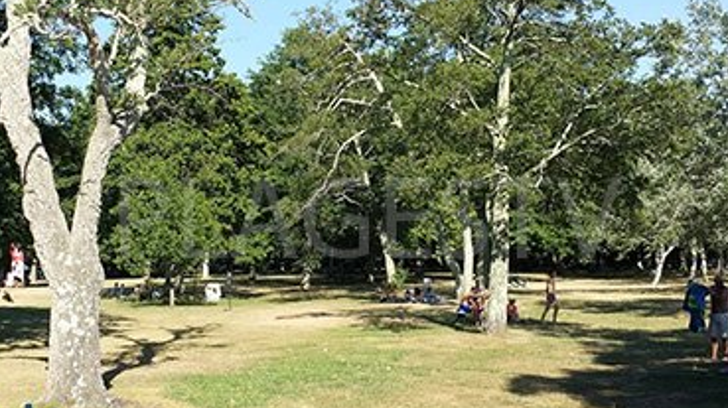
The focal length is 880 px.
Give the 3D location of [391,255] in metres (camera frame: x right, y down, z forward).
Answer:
(1.48, 2.81, 48.69)

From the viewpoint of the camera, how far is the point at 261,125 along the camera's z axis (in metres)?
50.4

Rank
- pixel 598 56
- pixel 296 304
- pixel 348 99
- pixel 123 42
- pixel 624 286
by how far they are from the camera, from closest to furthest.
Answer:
pixel 123 42, pixel 598 56, pixel 348 99, pixel 296 304, pixel 624 286

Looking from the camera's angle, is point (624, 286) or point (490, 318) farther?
point (624, 286)

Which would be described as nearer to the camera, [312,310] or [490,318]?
[490,318]

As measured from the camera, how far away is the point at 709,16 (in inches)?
1467

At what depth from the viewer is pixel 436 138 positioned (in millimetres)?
23220

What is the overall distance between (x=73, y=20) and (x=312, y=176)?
79.4 feet

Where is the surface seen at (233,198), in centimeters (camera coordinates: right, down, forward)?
(-624, -29, 4194)

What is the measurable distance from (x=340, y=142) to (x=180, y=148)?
27.5ft

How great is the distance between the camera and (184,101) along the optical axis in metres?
43.7

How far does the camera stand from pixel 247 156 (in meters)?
47.4

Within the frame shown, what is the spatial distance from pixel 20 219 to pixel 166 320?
8.34 meters

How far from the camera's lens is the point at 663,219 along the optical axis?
4424 cm

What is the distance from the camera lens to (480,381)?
16560 millimetres

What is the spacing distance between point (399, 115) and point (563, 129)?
14.7 feet

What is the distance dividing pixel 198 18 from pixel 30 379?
24.5 feet

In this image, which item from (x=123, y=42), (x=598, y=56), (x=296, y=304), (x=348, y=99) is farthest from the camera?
(x=296, y=304)

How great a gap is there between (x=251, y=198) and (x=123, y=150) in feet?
30.2

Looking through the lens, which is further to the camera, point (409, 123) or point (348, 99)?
point (348, 99)

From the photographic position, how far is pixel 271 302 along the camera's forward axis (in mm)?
40752

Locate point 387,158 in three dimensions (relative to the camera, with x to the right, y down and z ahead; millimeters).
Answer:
(956, -1880, 36818)

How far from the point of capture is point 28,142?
13.4 m
